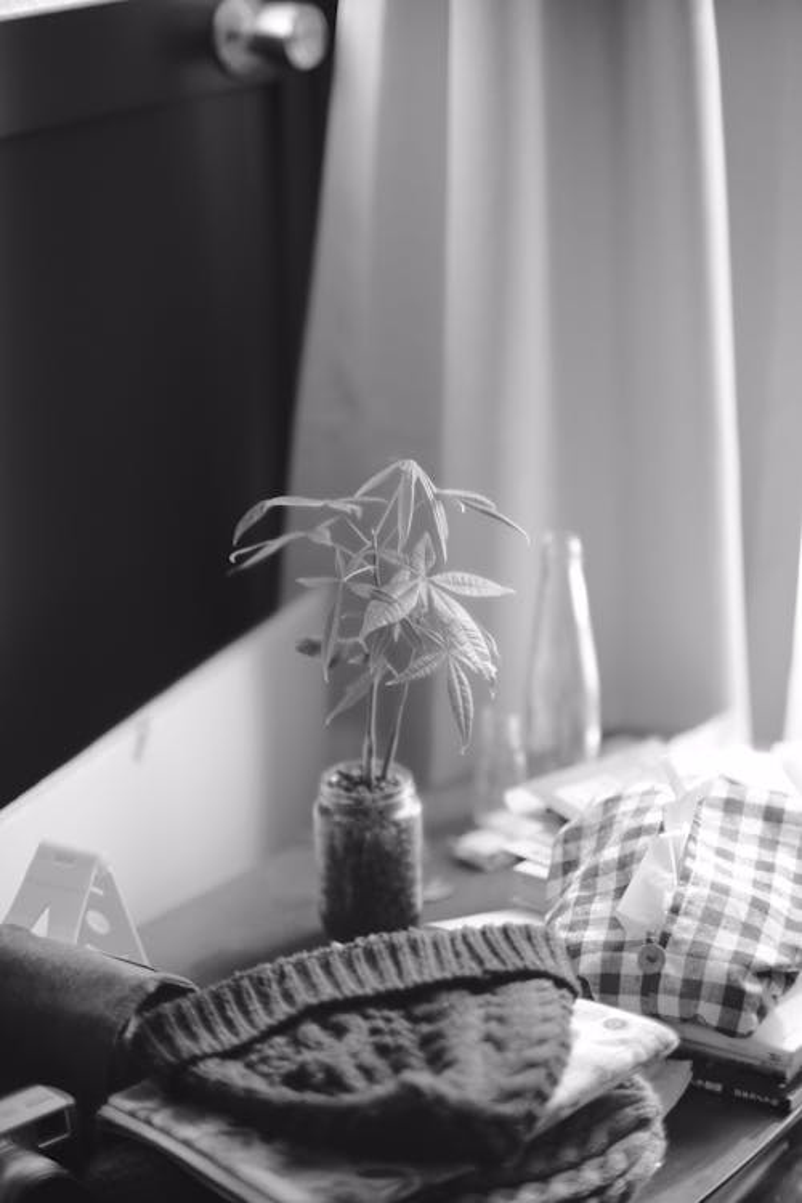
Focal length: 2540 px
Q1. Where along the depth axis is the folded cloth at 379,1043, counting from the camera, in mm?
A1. 1441 mm

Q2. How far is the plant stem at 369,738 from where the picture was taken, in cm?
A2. 176.9 cm

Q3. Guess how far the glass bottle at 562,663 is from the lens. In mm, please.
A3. 2033 mm

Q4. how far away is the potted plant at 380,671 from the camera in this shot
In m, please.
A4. 1.714 m

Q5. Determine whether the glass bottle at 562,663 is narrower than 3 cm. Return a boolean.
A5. false

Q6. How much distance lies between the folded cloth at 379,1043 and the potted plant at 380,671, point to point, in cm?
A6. 34.1 cm

